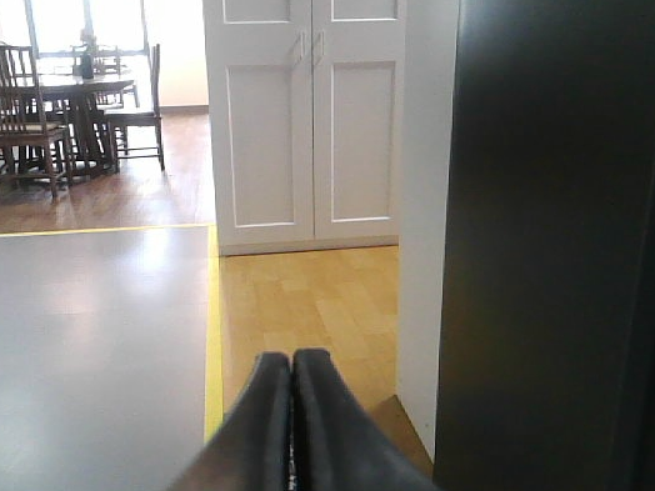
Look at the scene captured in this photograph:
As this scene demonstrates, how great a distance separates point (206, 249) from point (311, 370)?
2739 mm

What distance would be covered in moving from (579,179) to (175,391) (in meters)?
1.390

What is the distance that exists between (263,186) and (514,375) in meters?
1.926

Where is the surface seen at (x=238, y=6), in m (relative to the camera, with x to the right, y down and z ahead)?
(-0.354, -0.943, 2.390)

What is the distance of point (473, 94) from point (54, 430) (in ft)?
4.486

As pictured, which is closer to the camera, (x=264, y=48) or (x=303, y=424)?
(x=303, y=424)

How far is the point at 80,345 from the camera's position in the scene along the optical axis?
199.5 centimetres

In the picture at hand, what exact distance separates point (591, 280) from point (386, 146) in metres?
2.117

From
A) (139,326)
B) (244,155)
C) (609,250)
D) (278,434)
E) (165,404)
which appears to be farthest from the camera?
(244,155)

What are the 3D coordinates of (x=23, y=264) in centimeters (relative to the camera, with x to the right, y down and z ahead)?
(-137.1, 8.7, 267.1)

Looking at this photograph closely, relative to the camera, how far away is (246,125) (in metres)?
2.555

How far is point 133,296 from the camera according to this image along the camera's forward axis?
2.344m

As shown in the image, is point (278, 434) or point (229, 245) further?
point (229, 245)

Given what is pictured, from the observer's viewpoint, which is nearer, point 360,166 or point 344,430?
point 344,430

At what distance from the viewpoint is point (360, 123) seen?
2.636 metres

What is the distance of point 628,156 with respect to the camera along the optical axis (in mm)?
567

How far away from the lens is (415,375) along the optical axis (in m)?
1.563

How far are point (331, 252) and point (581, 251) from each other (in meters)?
2.097

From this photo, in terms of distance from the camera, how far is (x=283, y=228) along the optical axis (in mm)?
2710

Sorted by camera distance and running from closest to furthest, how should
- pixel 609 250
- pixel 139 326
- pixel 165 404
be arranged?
pixel 609 250 → pixel 165 404 → pixel 139 326

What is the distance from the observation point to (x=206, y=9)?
2358 mm

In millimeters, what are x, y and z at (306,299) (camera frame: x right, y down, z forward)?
(-81, 209, 2321)

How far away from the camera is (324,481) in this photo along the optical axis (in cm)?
7.4
